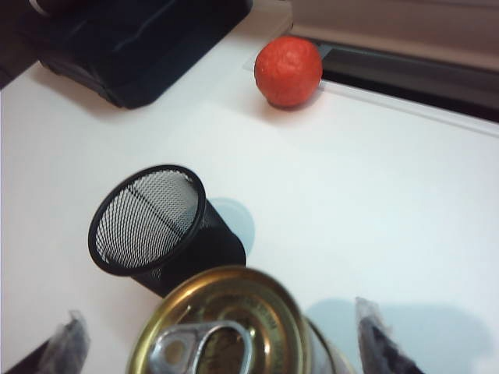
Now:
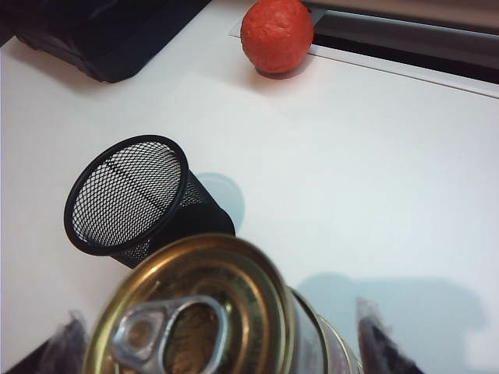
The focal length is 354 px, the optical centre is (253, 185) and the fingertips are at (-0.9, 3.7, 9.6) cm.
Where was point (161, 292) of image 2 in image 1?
[191, 316]
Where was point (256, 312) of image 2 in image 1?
[277, 337]
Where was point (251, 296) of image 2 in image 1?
[272, 323]
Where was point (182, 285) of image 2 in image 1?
[211, 311]
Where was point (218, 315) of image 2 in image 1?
[244, 339]
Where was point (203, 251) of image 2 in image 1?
[229, 281]
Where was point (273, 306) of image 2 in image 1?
[291, 332]
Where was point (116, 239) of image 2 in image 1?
[136, 261]
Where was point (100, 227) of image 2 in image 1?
[122, 250]
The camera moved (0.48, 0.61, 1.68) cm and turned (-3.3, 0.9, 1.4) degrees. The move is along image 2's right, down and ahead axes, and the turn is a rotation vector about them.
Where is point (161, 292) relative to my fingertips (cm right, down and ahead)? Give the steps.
In image 1: (191, 316)
Lens distortion: small
With the camera's turn undone = (191, 316) rotated by (3.3, -0.9, -1.4) degrees = (189, 295)
Shift in x = 189 - 161 = 28 px
Pixels from centre = 189 - 253 = -64 px
Depth = (focal length * move right - pixels from centre * move ahead) / shift = (354 * 0.48 - (-64) * 1.68) / 28 = (169.92 - (-107.52)) / 28 = 277.44 / 28 = 9.9 cm
Right of the camera = (x - centre x) * depth / focal length = (161 - 253) * 9.9 / 354 = -2.6 cm
Down from the camera = (y - centre y) * depth / focal length = (292 - 185) * 9.9 / 354 = 3.0 cm
Offset = (right, down, depth) - fingertips = (-2.6, 3.0, 9.9) - (-0.9, 3.7, 9.6) = (-1.7, -0.7, 0.3) cm
Would closing now pinch that exact spot? maybe
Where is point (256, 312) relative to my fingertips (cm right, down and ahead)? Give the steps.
In image 1: (277, 337)
Lens distortion: small
With the camera's turn undone = (277, 337) rotated by (3.3, -0.9, -1.4) degrees = (274, 313)
Shift in x = 274 - 256 = 18 px
Pixels from centre = 274 - 253 = 21 px
Depth = (focal length * move right - pixels from centre * move ahead) / shift = (354 * 0.48 - 21 * 1.68) / 18 = (169.92 - 35.28) / 18 = 134.64 / 18 = 7.5 cm
Right of the camera = (x - centre x) * depth / focal length = (256 - 253) * 7.5 / 354 = 0.1 cm
Down from the camera = (y - centre y) * depth / focal length = (312 - 185) * 7.5 / 354 = 2.7 cm
Offset = (right, down, depth) - fingertips = (0.1, 2.7, 7.5) - (-0.9, 3.7, 9.6) = (1.0, -1.0, -2.1) cm
Would closing now pinch that exact spot? no
